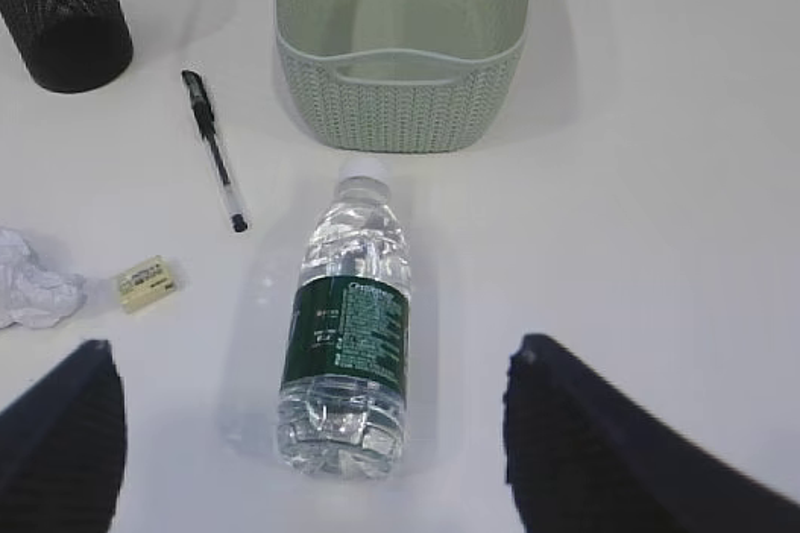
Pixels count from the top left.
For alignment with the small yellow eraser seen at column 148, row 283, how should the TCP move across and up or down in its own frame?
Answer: 0.089 m to the left; 0.146 m down
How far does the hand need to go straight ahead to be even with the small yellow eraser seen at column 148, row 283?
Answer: 0.275 m
